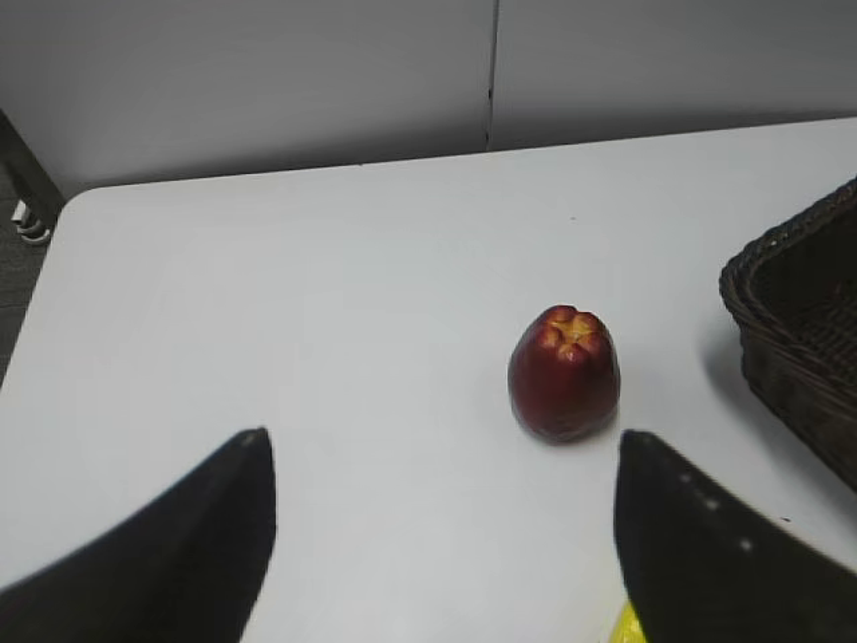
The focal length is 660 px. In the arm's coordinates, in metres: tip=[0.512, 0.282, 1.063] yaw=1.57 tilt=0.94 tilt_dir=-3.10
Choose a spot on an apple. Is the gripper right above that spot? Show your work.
Apple: at (563, 374)
Going straight down, the gripper lands at: (457, 642)
Gap right in the picture ≈ 0.064 m
Gap up in the picture ≈ 0.134 m
Picture right, in the arm's axes = (cos(yaw), sin(yaw)) = (cos(1.57), sin(1.57)) = (0.001, 1.000)
Picture up, in the arm's axes = (-sin(yaw), cos(yaw)) = (-1.000, 0.001)
Move = gap right × picture right + gap up × picture up = 0.064 × (0.001, 1.000) + 0.134 × (-1.000, 0.001) = (-0.134, 0.064) m
Target = tip + move = (0.512, 0.282) + (-0.134, 0.064) = (0.378, 0.346) m
Distance to move = √((-0.134)² + 0.064²) = 0.148 m
Lined up (within 0.02 m)? 0.148 ≥ 0.02, so no
